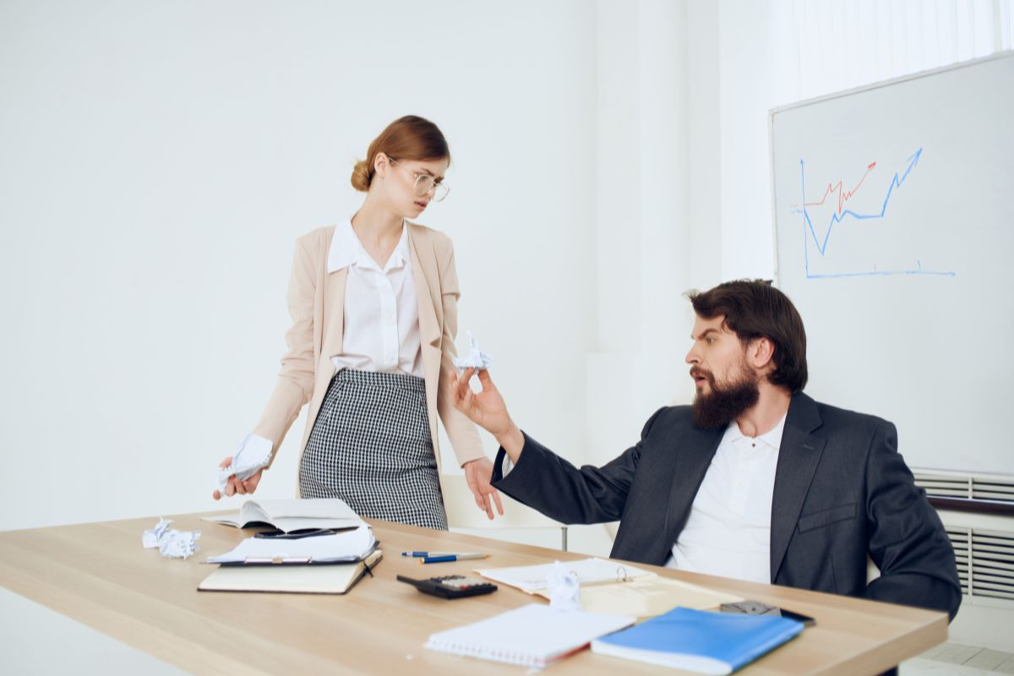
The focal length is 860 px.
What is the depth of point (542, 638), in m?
0.971
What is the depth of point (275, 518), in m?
1.798
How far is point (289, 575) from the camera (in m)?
1.314
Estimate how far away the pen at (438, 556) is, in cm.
152.7
